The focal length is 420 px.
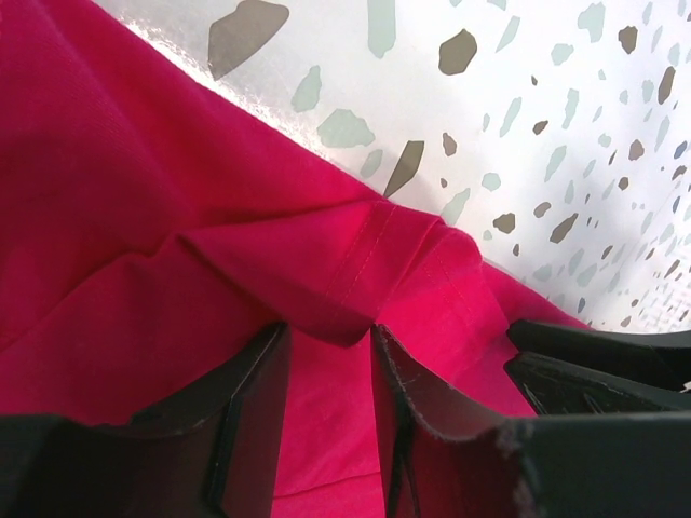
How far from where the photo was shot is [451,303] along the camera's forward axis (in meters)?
0.20

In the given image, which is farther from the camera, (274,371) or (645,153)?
(645,153)

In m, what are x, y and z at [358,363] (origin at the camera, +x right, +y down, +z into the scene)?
(0.003, 0.044, 0.182)

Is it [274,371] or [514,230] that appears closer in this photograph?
[274,371]

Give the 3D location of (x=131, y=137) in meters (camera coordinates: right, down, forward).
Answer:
(-0.052, -0.029, 0.098)

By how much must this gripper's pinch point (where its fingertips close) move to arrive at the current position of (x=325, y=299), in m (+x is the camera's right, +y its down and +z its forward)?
(-0.001, -0.011, 0.000)

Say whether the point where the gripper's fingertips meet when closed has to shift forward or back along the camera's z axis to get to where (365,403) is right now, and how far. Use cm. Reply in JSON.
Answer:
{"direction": "forward", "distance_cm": 4.6}

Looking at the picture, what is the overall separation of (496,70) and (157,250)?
0.14 meters

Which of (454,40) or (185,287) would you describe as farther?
(454,40)

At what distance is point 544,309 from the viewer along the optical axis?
25.6 centimetres

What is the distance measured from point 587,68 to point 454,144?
0.09 m

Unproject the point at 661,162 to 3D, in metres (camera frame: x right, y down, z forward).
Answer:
(0.210, -0.068, 0.282)

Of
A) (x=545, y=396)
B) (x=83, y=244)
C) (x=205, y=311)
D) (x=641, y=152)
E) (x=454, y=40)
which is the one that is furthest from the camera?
(x=641, y=152)

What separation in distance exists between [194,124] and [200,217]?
0.082 feet

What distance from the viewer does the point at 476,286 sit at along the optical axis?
0.674ft

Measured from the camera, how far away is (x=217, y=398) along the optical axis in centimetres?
8.2

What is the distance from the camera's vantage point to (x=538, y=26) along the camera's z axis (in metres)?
0.17

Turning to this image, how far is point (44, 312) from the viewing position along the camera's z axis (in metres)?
0.10

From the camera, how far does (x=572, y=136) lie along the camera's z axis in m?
0.21

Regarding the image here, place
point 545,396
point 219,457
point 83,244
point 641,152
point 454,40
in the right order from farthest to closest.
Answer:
point 641,152, point 545,396, point 454,40, point 83,244, point 219,457

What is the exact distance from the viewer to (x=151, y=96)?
99mm

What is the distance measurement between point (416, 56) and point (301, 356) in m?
0.12

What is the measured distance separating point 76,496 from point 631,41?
269 mm

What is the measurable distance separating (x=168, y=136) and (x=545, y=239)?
208 millimetres

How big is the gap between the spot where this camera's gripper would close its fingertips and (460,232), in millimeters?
72

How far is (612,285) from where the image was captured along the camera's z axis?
32.6cm

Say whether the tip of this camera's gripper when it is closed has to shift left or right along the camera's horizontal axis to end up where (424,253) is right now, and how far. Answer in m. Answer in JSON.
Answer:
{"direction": "right", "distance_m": 0.037}
